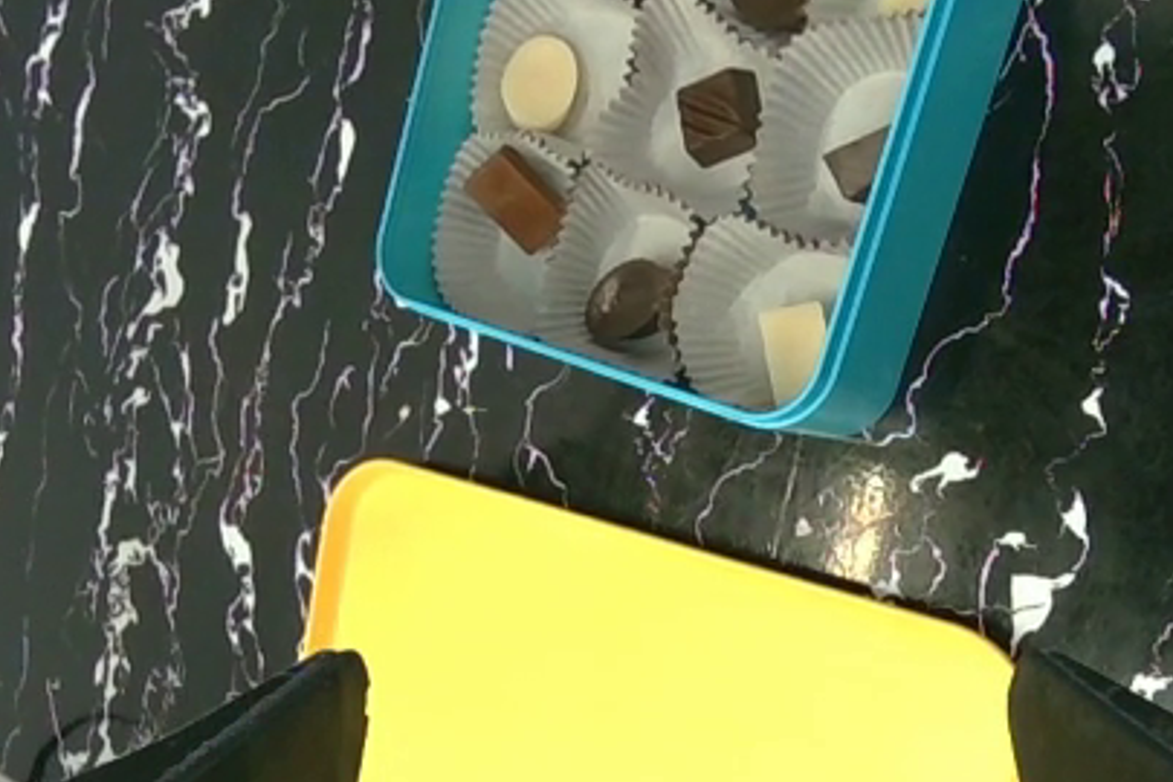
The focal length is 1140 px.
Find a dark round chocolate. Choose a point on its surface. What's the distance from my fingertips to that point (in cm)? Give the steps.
Where the fingertips would meet: at (684, 676), depth ≈ 14.9 cm
Dark round chocolate: at (624, 305), depth ≈ 39.9 cm
Ahead = object depth − fingertip depth = 39.9 − 14.9 = 25.0 cm
Right of the fingertips ≈ -2.4 cm
Down from the fingertips ≈ -9.7 cm
Total distance = √(ahead² + right² + down²) = √(25.0² + (-2.4)² + (-9.7)²) = 26.9 cm
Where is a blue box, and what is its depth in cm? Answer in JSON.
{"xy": [850, 392], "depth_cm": 34.0}
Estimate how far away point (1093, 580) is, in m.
0.342
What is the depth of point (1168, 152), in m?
0.329
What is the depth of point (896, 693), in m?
0.368
